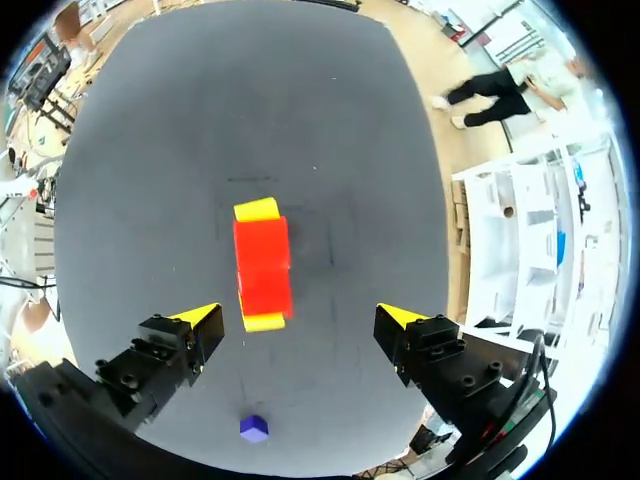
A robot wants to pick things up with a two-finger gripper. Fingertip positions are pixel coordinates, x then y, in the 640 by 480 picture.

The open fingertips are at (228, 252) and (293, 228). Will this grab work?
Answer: Yes

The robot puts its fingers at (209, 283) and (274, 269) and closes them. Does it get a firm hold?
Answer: No

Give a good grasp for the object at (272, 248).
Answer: [[227, 267], [300, 261]]

